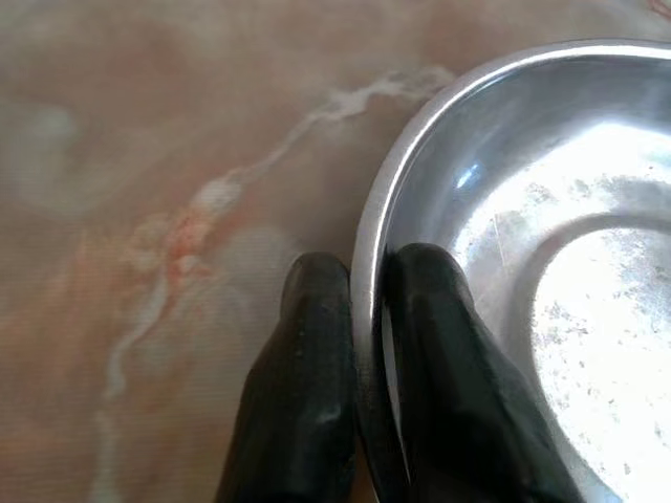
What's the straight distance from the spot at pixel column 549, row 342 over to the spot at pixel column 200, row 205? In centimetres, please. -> 10.5 centimeters
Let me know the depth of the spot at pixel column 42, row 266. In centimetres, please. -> 11.2 centimeters
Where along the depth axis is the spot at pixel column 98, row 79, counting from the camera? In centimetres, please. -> 14.5 centimeters
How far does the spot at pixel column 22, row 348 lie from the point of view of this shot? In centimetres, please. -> 10.2 centimeters
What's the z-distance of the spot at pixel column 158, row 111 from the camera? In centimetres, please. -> 14.1 centimeters
